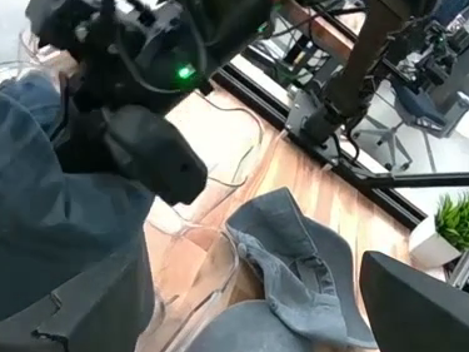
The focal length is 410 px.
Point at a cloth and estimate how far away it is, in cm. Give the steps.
Pixel: (298, 253)
Endpoints: (263, 196), (349, 346)
Size in the image = √((349 − 263)² + (346 − 196)²) = 173 px
True size ≈ 19.7 cm
Depth = focal length × true size / size in the image = 410 × 19.7 / 173 = 46.7 cm
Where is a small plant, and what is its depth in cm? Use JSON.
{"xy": [468, 219], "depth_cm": 69.4}
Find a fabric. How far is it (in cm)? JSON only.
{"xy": [25, 222], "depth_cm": 22.3}
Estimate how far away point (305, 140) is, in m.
0.782
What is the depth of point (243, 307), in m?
0.422
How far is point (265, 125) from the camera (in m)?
0.769
